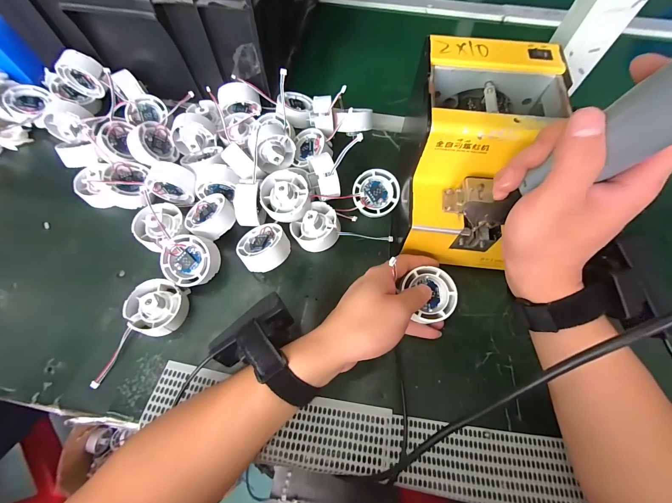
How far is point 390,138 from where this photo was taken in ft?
1.416

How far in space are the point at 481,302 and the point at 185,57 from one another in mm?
474

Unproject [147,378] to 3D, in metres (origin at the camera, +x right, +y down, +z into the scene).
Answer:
(-0.185, 0.125, 0.298)

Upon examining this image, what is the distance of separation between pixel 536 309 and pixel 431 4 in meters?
0.646

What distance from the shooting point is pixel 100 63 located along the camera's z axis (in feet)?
1.329

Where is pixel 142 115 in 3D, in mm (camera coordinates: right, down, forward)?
(-262, -184, 413)

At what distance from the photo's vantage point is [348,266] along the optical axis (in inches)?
13.99

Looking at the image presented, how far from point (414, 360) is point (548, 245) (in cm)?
16.9

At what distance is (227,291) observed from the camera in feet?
1.126

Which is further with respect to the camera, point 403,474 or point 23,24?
point 23,24

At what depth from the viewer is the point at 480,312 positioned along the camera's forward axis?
1.066 feet

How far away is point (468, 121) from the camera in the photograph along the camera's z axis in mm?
243

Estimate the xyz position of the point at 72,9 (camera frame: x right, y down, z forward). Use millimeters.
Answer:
(-300, -276, 346)

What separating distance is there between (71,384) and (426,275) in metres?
0.362

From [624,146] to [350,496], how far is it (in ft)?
1.557

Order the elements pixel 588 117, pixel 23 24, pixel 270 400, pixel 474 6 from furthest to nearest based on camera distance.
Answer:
pixel 474 6 → pixel 23 24 → pixel 270 400 → pixel 588 117

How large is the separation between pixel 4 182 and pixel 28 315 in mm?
244

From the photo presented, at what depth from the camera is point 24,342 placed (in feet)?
1.026

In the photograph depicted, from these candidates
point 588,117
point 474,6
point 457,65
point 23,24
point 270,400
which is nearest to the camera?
point 588,117

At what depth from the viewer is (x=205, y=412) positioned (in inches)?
9.17

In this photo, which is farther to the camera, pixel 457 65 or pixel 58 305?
pixel 58 305

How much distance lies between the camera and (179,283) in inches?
12.59

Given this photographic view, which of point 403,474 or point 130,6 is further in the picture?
point 130,6
